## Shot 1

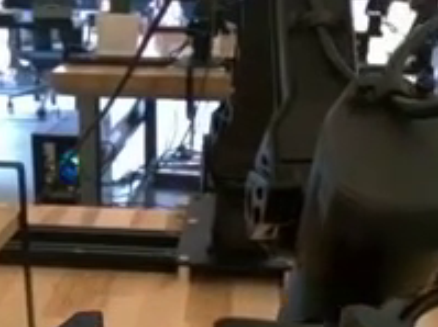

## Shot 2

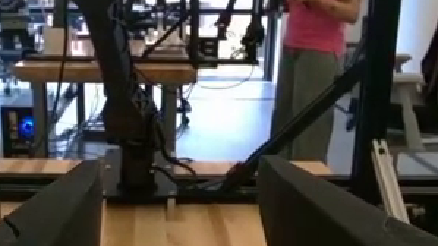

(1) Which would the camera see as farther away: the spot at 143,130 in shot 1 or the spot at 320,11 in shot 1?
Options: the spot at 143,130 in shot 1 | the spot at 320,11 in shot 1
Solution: the spot at 143,130 in shot 1
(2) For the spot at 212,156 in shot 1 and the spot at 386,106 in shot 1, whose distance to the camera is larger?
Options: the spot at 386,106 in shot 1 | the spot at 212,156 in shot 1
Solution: the spot at 212,156 in shot 1
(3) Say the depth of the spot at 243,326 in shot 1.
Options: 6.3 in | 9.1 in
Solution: 9.1 in
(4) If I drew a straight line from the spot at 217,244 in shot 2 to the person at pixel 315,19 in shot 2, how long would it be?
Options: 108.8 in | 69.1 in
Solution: 69.1 in
